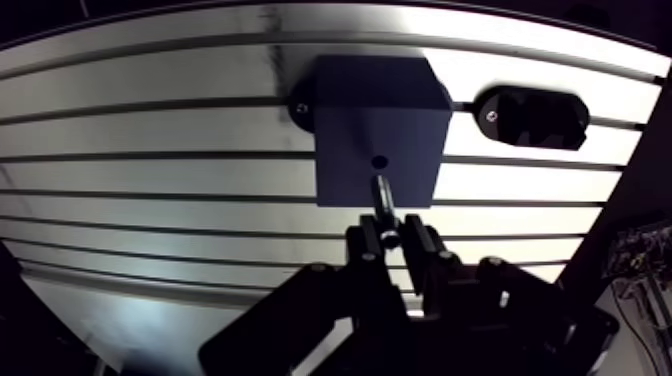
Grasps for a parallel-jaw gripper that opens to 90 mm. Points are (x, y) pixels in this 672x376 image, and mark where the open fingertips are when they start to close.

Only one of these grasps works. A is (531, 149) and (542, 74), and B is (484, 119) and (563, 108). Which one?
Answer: A

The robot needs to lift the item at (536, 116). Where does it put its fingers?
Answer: [[537, 151], [545, 71]]

